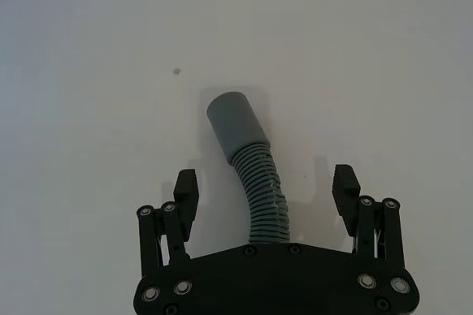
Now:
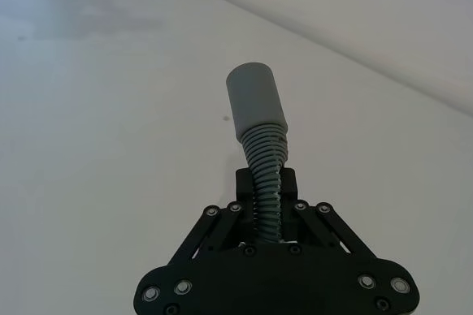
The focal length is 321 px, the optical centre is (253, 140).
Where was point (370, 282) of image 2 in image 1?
on the gripper
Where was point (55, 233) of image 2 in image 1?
[11, 292]
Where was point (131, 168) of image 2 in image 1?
[77, 177]
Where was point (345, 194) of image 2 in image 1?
[343, 118]
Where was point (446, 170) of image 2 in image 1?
[445, 52]
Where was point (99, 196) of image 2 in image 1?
[50, 226]
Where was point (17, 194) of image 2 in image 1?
out of view
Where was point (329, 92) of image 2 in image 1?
[283, 1]
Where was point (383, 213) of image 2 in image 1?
[392, 125]
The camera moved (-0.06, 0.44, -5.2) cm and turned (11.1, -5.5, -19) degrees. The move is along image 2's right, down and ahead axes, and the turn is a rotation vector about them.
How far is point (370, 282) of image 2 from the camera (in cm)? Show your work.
Same point in image 1: it moves with the camera, so can't triangulate
Estimated depth ~ 10.3 cm
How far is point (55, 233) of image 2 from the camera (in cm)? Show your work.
Same point in image 1: (11, 292)
Lens distortion: small
Corrected for the turn = (11, 292) rotated by (-11.1, 5.5, 19) degrees = (-8, 272)
Disparity in x = -8 - 55 = -63 px
Pixels from centre = -8 - 253 = -261 px
Depth = (focal length * move right - pixels from centre * move ahead) / disparity = (321 * (-0.06) - (-261) * (-5.2)) / (-63) = (-19.26 - 1357.2) / (-63) = -1376.46 / (-63) = 21.8 cm
